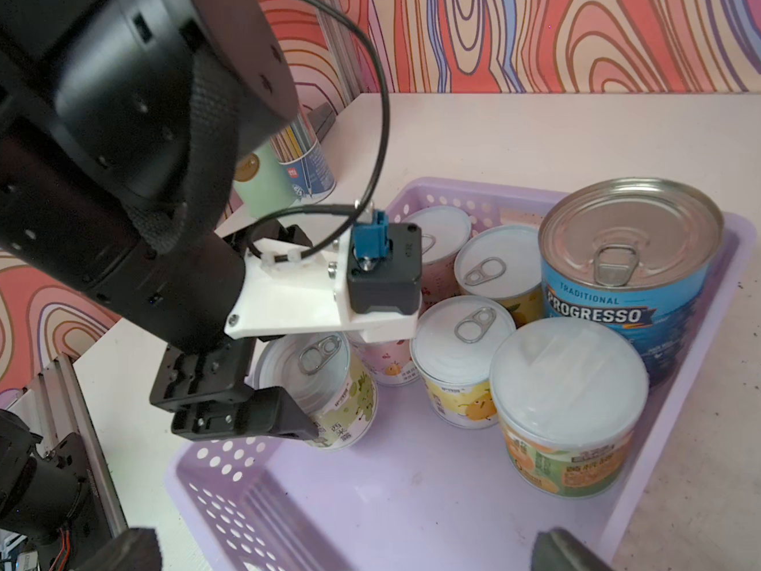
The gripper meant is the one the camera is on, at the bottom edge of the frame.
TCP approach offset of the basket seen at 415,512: 138 mm.
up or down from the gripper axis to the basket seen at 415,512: Down.
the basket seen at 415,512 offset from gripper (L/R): Right: 45 mm.
